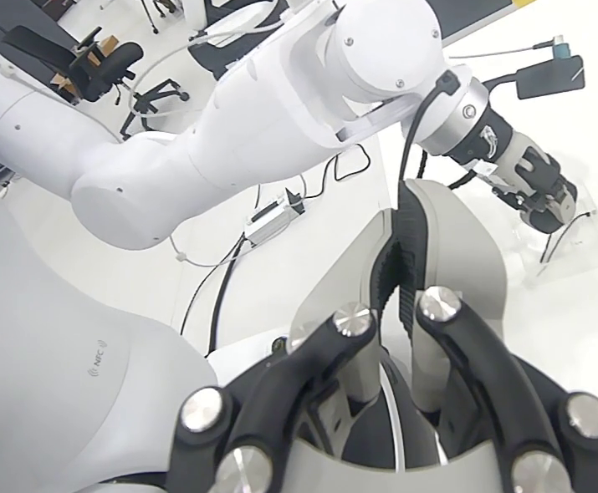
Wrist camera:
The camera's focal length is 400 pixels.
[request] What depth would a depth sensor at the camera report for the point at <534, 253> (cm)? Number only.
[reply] 41.7
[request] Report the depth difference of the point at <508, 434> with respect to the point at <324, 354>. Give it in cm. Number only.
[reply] -2.2
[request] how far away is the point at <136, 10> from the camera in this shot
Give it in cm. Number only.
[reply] 492.8
